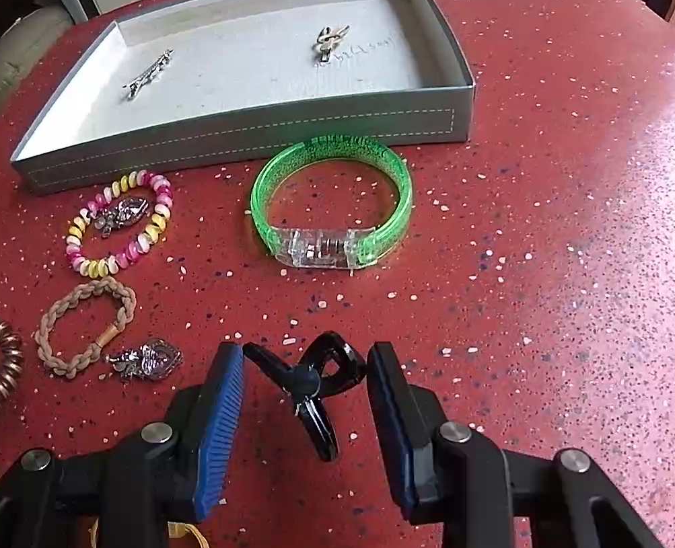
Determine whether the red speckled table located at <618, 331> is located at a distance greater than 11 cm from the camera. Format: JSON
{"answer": true}

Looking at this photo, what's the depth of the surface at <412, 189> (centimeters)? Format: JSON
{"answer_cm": 17.7}

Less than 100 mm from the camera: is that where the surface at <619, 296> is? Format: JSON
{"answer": false}

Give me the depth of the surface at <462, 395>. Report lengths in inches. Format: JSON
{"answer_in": 5.7}

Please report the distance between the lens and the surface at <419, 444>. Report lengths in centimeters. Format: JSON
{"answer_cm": 7.4}

